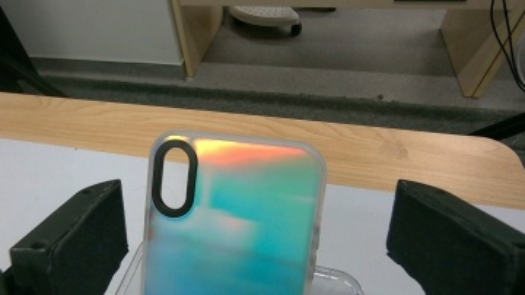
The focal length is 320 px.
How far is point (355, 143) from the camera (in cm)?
30.4
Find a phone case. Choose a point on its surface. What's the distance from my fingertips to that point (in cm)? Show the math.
Where the fingertips would meet: at (253, 193), depth ≈ 11.2 cm
Phone case: at (229, 244), depth ≈ 12.9 cm
Ahead = object depth − fingertip depth = 12.9 − 11.2 = 1.7 cm
Right of the fingertips ≈ -0.8 cm
Down from the fingertips ≈ 2.2 cm
Total distance = √(ahead² + right² + down²) = √(1.7² + (-0.8)² + 2.2²) = 2.9 cm
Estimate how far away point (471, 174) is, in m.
0.270
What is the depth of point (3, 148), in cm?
31.5
